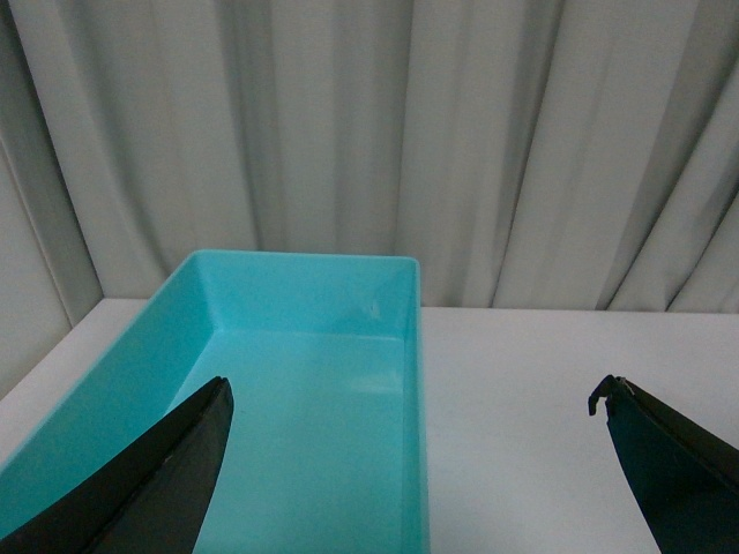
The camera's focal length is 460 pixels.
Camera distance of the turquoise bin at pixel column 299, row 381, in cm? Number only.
46.4
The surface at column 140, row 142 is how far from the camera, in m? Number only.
0.483
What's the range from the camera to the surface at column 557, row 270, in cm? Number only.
54.6
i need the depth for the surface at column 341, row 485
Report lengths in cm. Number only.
36.5
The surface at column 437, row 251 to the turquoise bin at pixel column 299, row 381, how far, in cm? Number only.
21.6
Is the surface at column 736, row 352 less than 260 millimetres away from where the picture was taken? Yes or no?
No.
